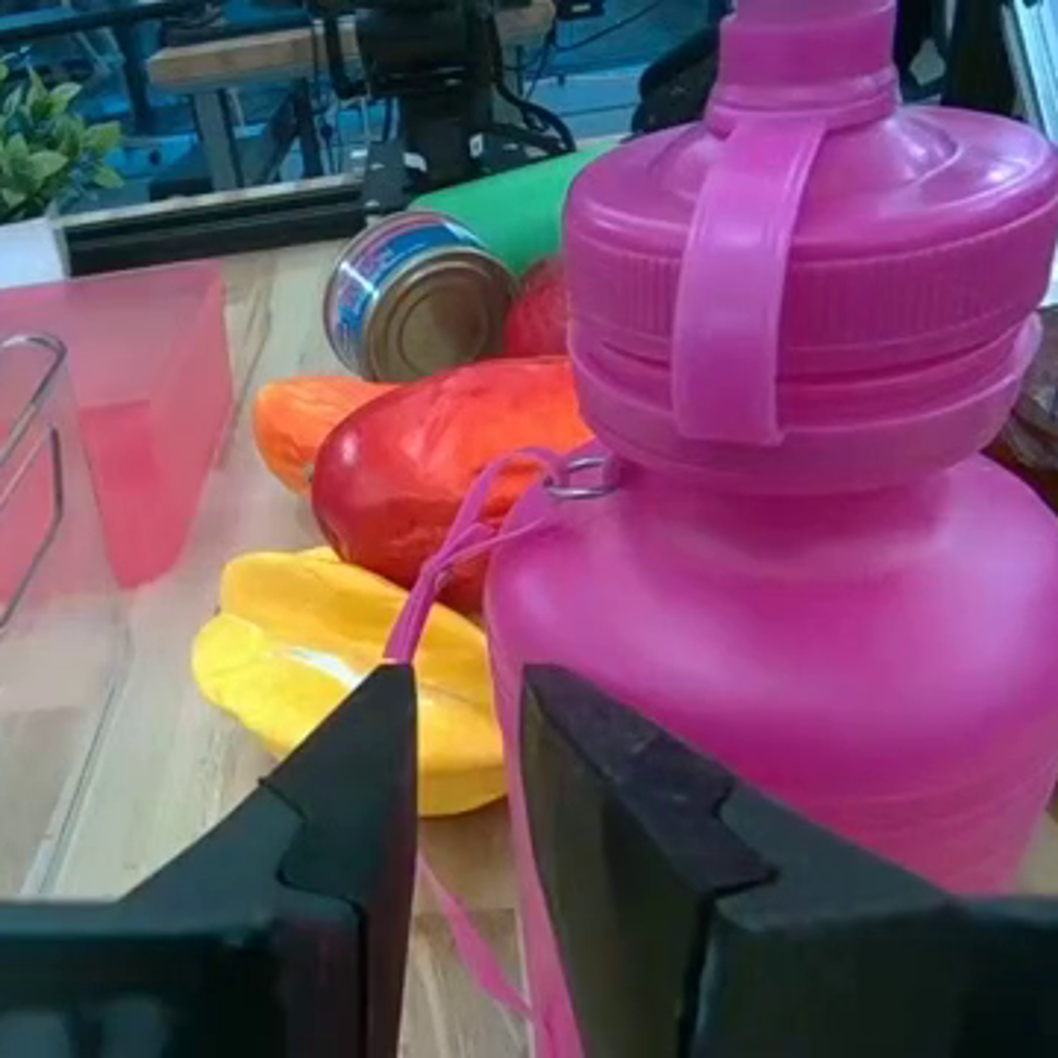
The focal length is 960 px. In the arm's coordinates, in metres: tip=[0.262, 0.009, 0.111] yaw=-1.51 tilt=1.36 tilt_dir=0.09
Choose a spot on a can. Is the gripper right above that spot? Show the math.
Can: at (421, 292)
Spot straight below the gripper: below the picture
Offset right in the picture ≈ -0.006 m
Offset up in the picture ≈ 0.318 m
Picture right, in the arm's axes = (cos(yaw), sin(yaw)) = (cos(-1.51), sin(-1.51)) = (0.061, -0.998)
Picture up, in the arm's axes = (-sin(yaw), cos(yaw)) = (0.998, 0.061)
Move = offset right * picture right + offset up * picture up = -0.006 * (0.061, -0.998) + 0.318 * (0.998, 0.061) = (0.317, 0.025) m
Goal = tip + move = (0.262, 0.009) + (0.317, 0.025) = (0.579, 0.034) m
Distance to move = sqrt(0.317^2 + 0.025^2) = 0.318 m
Lined up (within 0.02 m)? 0.318 >= 0.02, so no
